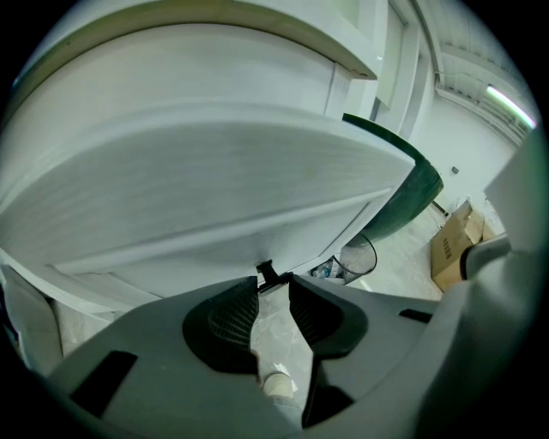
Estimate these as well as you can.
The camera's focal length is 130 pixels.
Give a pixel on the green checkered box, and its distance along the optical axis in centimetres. I'd need a view that shows the green checkered box, and this one doesn't.
Find the depth of the spot at pixel [350, 318]. From the lens, the spot at pixel [350, 318] is about 4.2cm away.
